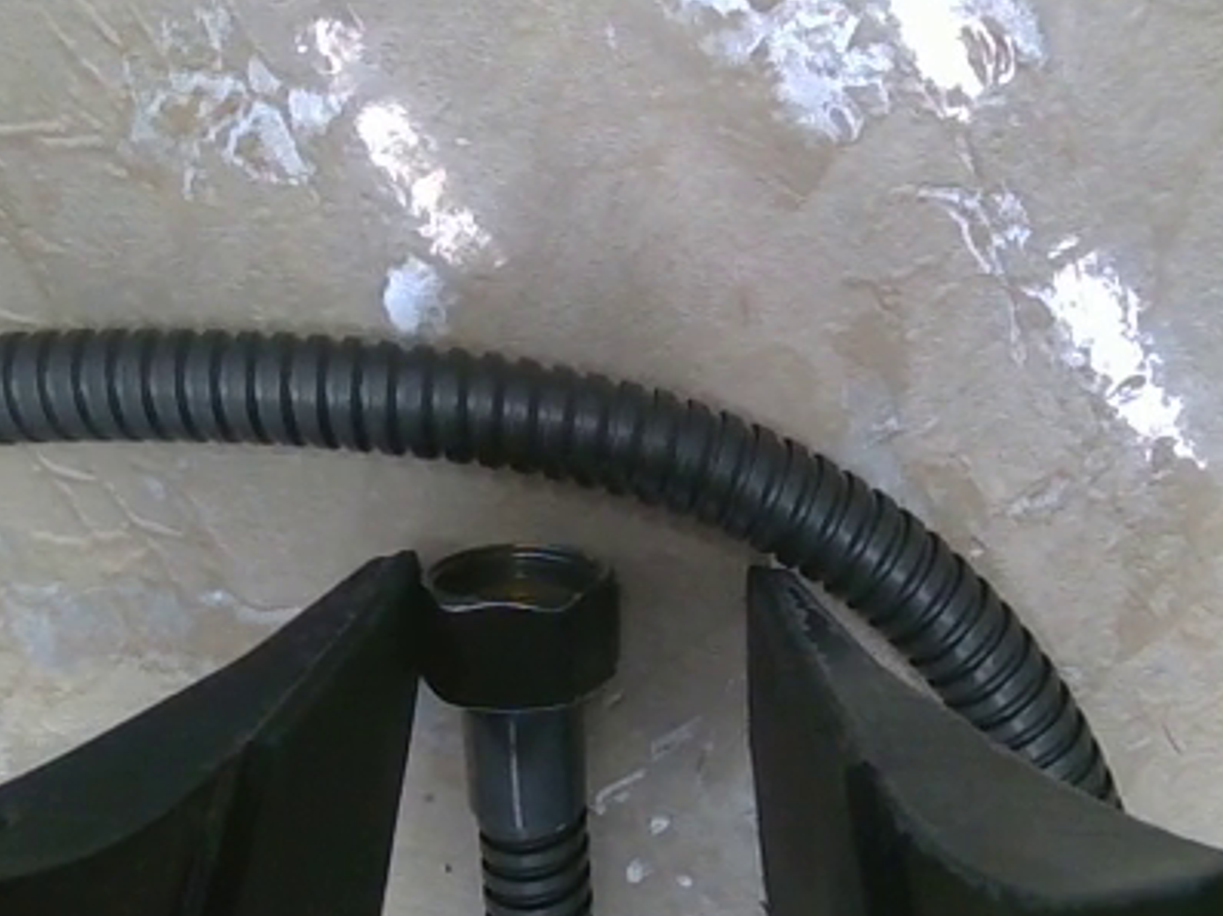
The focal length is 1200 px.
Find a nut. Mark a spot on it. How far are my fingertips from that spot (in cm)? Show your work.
Where the fingertips would meet: pixel (580, 592), depth ≈ 14.8 cm
Nut: pixel (520, 628), depth ≈ 13.6 cm
Ahead = object depth - fingertip depth = 13.6 - 14.8 = -1.2 cm
Right of the fingertips ≈ -0.6 cm
Down from the fingertips ≈ 0.2 cm
Straight-line distance = √(ahead² + right² + down²) = √((-1.2)² + (-0.6)² + 0.2²) = 1.4 cm
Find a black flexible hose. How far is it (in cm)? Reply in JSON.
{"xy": [659, 447], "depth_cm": 14.1}
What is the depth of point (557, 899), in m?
0.15
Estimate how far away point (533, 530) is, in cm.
15.2
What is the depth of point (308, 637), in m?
0.11
